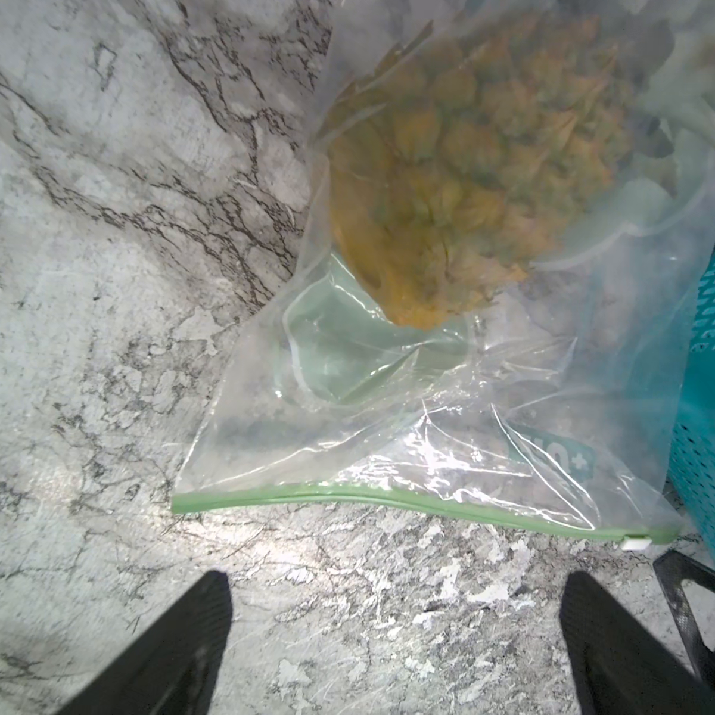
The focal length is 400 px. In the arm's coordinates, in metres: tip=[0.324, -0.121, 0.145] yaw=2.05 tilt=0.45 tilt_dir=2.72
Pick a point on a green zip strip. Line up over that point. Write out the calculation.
Green zip strip: pixel (192, 502)
Going straight down, the gripper lands at: (301, 415)
Offset right in the image ≈ -0.058 m
Offset up in the image ≈ -0.038 m
Image right, in the arm's axes = (cos(yaw), sin(yaw)) = (cos(2.05), sin(2.05)) = (-0.461, 0.887)
Image up, in the arm's axes = (-sin(yaw), cos(yaw)) = (-0.887, -0.461)
Move = offset right × image right + offset up × image up = -0.058 × (-0.461, 0.887) + (-0.038) × (-0.887, -0.461) = (0.060, -0.034) m
Goal = tip + move = (0.324, -0.121) + (0.060, -0.034) = (0.384, -0.155) m
Distance to move = √(0.060² + (-0.034)²) = 0.069 m
Already lined up (within 0.02 m)? 0.069 ≥ 0.02, so no
